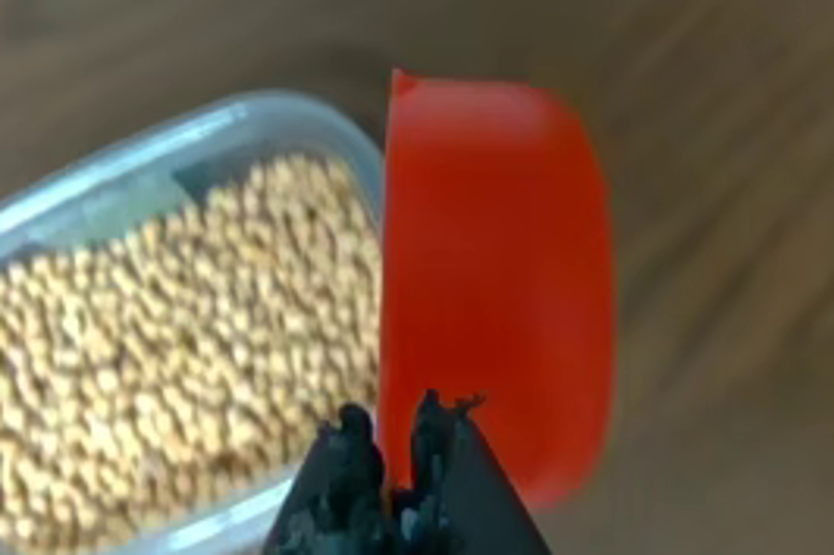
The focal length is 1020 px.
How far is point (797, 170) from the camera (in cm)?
34.8
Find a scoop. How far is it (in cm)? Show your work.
Pixel: (493, 296)
Endpoints: (384, 287), (613, 294)
Apparent size = sqrt((613 - 384)^2 + (294 - 287)^2) = 229 px
Physical size ≈ 2.6 cm
Depth = focal length * physical size / apparent size = 1020 * 2.6 / 229 = 11.6 cm
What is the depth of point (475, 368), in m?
0.10
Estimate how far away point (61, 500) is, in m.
0.29
